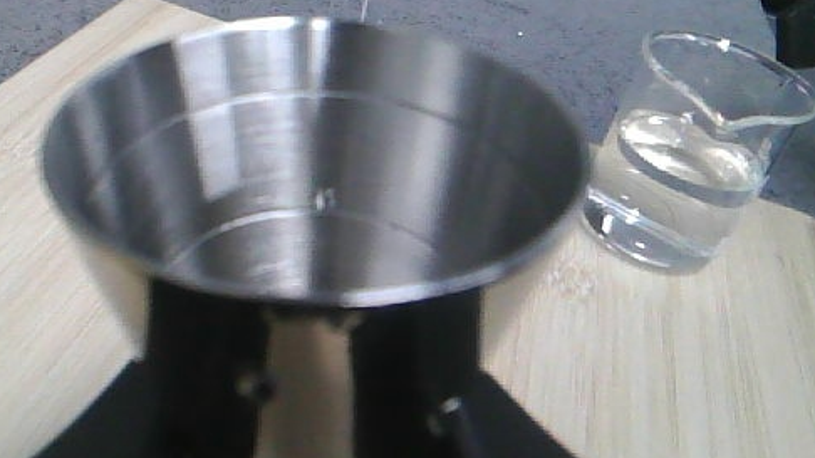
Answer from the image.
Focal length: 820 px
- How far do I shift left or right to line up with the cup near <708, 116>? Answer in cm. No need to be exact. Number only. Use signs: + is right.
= 12
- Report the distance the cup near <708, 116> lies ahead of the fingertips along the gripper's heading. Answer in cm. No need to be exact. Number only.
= 13
